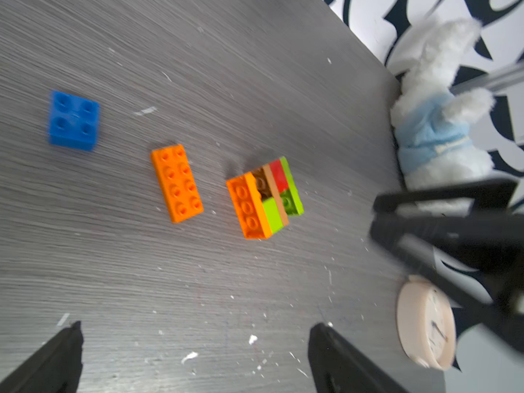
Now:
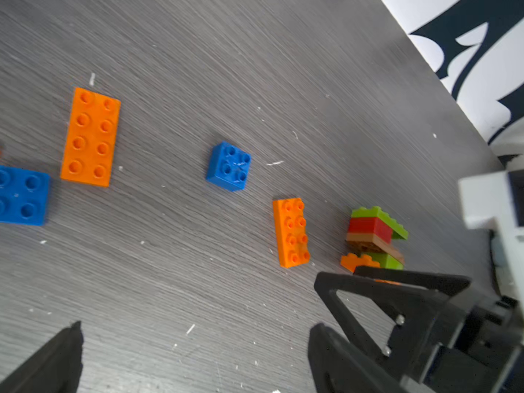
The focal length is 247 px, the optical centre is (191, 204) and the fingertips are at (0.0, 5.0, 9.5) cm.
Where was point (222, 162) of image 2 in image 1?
[53, 114]
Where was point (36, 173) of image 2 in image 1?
out of view
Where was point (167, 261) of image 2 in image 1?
[11, 249]
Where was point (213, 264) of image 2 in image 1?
[81, 239]
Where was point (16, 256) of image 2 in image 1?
out of view
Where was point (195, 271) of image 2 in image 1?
[56, 253]
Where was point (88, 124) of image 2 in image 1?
out of view
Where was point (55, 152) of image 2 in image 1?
out of view
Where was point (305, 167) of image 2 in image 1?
[185, 111]
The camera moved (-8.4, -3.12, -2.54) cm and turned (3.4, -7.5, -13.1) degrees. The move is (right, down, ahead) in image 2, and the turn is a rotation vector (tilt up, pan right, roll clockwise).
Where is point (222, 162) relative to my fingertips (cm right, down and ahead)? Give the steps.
Same point in image 1: (53, 114)
Lens distortion: small
Without the rotation = (53, 114) rotated by (-3.4, 7.5, 13.1) degrees = (115, 112)
Disparity in x = 115 - 222 = -107 px
Pixels from centre = 115 - 191 = -76 px
Depth = (focal length × move right - pixels from centre × move ahead) / disparity = (247 × (-8.4) - (-76) × (-2.54)) / (-107) = (-2074.8 - 193.04) / (-107) = -2267.84 / (-107) = 21.2 cm
Right of the camera ≈ 2.6 cm
Down from the camera ≈ -3.3 cm
Offset = (right, down, depth) - fingertips = (2.6, -3.3, 21.2) - (0.0, 5.0, 9.5) = (2.6, -8.3, 11.7) cm
Is that point where the fingertips would close? no
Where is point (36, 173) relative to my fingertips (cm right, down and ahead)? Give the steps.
Same point in image 1: out of view, so can't triangulate
Depth by eye ≈ 15.4 cm
Right of the camera ≈ -9.8 cm
Down from the camera ≈ -1.8 cm
Offset = (right, down, depth) - fingertips = (-9.8, -1.8, 15.4) - (0.0, 5.0, 9.5) = (-9.8, -6.8, 5.9) cm
Is that point where the fingertips would close? no
